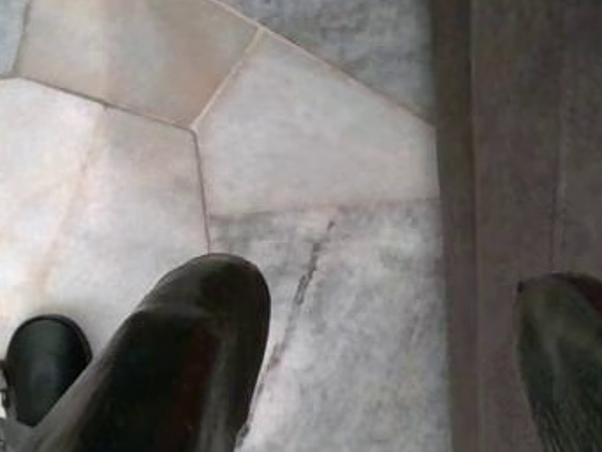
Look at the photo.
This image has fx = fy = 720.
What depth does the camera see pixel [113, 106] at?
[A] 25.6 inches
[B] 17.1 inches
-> A
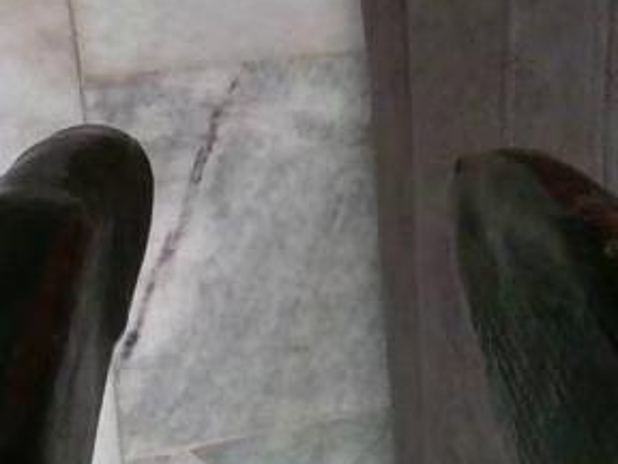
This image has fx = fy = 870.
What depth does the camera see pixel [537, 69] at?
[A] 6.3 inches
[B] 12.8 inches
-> B
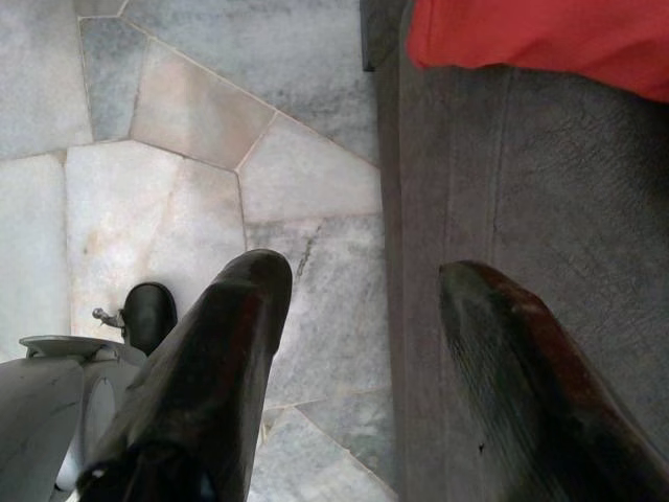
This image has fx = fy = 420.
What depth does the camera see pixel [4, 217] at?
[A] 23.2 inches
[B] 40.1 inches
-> A
